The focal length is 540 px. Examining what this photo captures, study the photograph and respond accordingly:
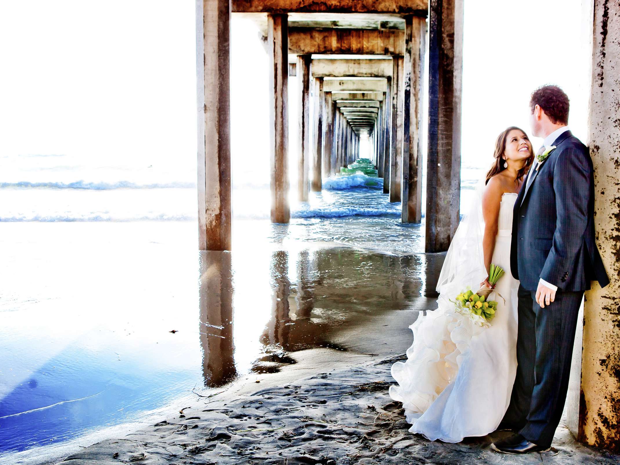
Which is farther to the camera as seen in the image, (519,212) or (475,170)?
(475,170)

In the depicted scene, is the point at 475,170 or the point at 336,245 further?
the point at 475,170

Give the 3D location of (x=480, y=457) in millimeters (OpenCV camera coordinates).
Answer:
(747, 984, 2326)

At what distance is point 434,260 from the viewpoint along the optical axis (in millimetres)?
7524

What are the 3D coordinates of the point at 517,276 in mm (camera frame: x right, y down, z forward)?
(963, 203, 2466)

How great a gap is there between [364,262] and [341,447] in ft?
16.8

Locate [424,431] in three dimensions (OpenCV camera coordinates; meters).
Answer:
(0.54, 0.94, 2.51)

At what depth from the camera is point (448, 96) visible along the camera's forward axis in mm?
7553

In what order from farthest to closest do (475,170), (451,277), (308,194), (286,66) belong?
(475,170) > (308,194) > (286,66) > (451,277)

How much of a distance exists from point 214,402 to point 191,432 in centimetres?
43

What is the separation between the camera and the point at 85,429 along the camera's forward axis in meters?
2.81

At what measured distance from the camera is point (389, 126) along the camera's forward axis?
21.0 m

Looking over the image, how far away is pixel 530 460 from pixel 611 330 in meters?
0.65

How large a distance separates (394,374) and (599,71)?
1.81m

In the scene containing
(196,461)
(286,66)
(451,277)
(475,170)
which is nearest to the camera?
(196,461)

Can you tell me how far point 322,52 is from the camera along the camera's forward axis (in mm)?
15262

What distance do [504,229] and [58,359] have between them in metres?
3.12

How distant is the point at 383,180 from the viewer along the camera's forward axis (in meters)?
25.8

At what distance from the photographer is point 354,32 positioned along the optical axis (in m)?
14.9

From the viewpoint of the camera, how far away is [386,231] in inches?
429

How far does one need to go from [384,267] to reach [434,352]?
4.35 m

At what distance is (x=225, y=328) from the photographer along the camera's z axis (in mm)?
4533

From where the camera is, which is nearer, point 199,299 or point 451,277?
point 451,277
